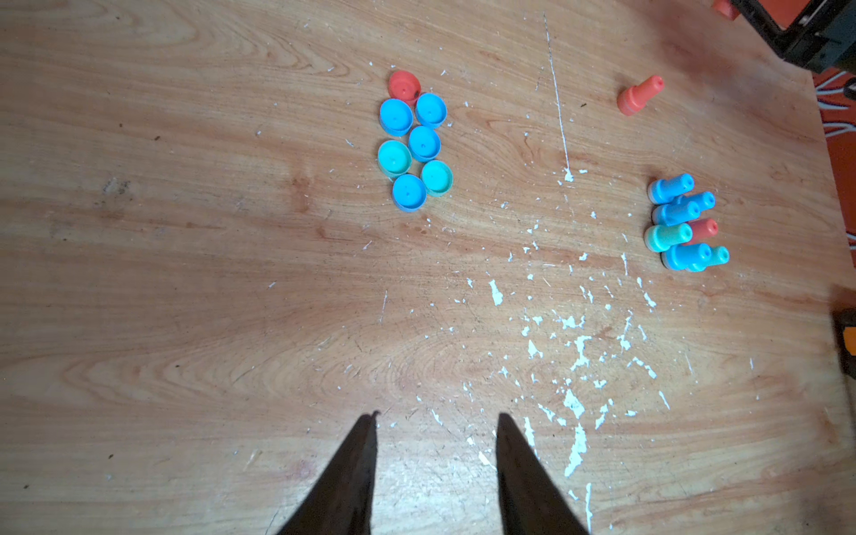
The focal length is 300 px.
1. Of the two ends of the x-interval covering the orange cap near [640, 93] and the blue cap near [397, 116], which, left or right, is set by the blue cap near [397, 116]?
left
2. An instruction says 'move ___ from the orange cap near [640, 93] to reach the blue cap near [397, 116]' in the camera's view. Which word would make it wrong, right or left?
right
